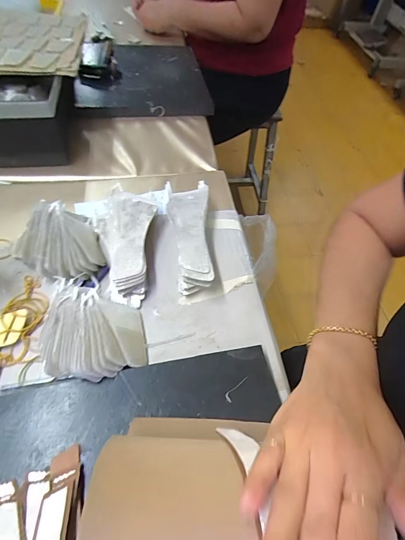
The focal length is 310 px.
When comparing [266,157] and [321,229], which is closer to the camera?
[266,157]

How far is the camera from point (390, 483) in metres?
0.181

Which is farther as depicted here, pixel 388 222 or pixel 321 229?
pixel 321 229

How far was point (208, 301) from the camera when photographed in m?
0.426

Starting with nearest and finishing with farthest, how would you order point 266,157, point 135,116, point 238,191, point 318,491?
1. point 318,491
2. point 135,116
3. point 266,157
4. point 238,191

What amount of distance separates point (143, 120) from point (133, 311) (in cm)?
45.9

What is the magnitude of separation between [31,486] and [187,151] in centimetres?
55.9

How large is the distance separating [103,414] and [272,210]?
1.424 meters

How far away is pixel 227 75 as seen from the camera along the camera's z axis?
3.098ft

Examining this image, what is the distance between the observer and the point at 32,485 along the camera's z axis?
0.917 feet

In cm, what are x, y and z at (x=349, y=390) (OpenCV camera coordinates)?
(10.3, 8.5, 22.0)

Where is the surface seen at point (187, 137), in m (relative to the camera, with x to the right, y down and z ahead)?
(-0.031, -0.274, 0.652)

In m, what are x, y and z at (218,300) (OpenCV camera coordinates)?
(0.022, 0.042, 0.429)

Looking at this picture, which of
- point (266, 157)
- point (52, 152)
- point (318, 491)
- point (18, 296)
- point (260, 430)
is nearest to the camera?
point (318, 491)

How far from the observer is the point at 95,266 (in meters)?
0.420

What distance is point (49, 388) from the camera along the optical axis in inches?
13.03

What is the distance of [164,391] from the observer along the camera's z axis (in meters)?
0.336

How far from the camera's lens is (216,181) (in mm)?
586

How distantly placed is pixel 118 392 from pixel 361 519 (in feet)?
0.794

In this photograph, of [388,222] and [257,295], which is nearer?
[388,222]

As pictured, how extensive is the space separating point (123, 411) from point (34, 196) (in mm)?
389

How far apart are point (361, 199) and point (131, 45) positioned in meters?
0.771

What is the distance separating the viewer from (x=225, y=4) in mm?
784
